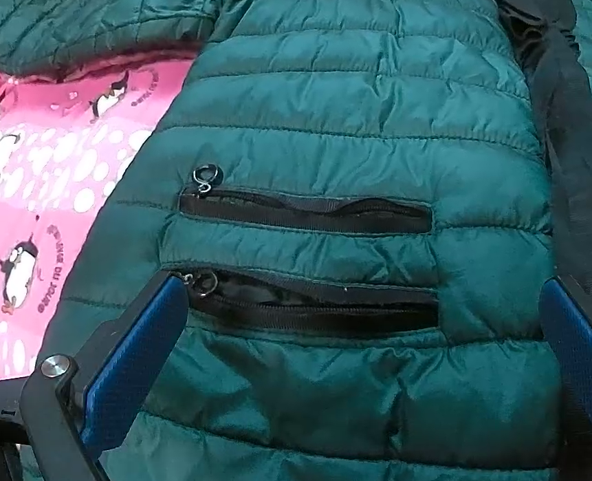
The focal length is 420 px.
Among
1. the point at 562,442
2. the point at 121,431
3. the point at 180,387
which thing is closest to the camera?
the point at 121,431

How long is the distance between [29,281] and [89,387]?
176 mm

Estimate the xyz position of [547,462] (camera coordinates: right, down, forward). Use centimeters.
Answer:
(7.6, 7.7, 10.7)

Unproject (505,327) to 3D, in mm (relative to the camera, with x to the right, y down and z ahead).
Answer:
(70, 33, 133)

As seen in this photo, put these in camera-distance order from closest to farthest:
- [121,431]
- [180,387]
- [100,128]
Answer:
[121,431] < [180,387] < [100,128]

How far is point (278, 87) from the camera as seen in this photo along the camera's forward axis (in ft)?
0.727

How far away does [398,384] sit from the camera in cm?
13.3

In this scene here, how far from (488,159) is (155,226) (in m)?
0.154

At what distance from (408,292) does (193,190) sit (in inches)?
4.14

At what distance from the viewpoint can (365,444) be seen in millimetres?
127

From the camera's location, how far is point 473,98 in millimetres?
200

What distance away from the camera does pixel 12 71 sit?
31.9 centimetres

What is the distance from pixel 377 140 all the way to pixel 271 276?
83 mm

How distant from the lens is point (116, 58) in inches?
11.32

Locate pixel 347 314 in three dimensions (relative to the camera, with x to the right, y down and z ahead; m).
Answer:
(0.018, 0.027, 0.151)

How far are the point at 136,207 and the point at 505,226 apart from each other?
16.3cm

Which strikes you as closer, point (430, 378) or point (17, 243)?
point (430, 378)

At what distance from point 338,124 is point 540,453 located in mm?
168

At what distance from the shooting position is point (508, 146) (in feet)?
0.592

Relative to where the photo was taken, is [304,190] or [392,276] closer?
[392,276]

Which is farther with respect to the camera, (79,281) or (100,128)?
(100,128)

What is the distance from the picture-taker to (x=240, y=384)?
0.475 ft

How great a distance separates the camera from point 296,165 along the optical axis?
0.193 m
